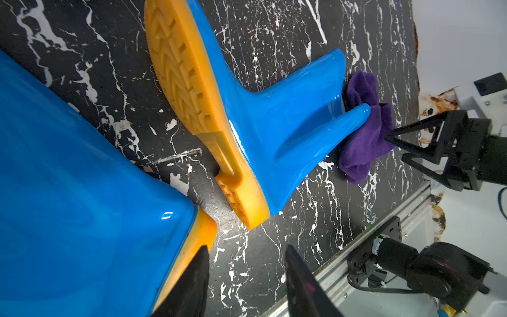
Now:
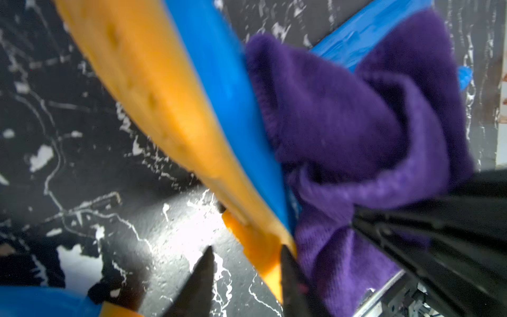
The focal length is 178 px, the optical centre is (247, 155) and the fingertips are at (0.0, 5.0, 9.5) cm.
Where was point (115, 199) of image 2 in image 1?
[199, 151]
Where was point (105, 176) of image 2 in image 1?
[196, 138]
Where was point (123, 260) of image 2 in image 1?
[198, 188]
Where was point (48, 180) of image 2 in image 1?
[172, 136]
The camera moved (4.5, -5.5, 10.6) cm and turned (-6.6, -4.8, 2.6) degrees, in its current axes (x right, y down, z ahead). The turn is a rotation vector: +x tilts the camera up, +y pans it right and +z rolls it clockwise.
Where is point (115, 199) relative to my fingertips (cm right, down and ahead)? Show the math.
In image 1: (199, 151)
Lens distortion: small
Without the rotation = (199, 151) rotated by (6.6, 4.8, -2.6) degrees = (214, 132)
Parallax in x = 214 - 115 = 99 px
Pixels from centre = 214 - 247 = -33 px
Depth = (focal length * move right - pixels from centre * move ahead) / parallax = (178 * 4.5 - (-33) * 10.6) / 99 = (801 - (-349.8)) / 99 = 1150.8 / 99 = 11.6 cm
Right of the camera: about -8.7 cm
Down from the camera: about 2.7 cm
From the fingertips = (right, down, depth) - fingertips = (-8.7, 2.7, 11.6) - (0.0, 5.0, 9.5) = (-8.7, -2.3, 2.1) cm
Between the fingers? no
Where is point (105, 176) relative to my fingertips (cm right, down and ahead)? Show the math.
In image 1: (196, 138)
Lens distortion: small
Without the rotation = (196, 138) rotated by (6.6, 4.8, -2.6) degrees = (210, 120)
Parallax in x = 210 - 105 = 105 px
Pixels from centre = 210 - 247 = -37 px
Depth = (focal length * move right - pixels from centre * move ahead) / parallax = (178 * 4.5 - (-37) * 10.6) / 105 = (801 - (-392.2)) / 105 = 1193.2 / 105 = 11.4 cm
Right of the camera: about -9.2 cm
Down from the camera: about 1.2 cm
From the fingertips = (right, down, depth) - fingertips = (-9.2, 1.2, 11.4) - (0.0, 5.0, 9.5) = (-9.2, -3.8, 1.9) cm
Between the fingers? no
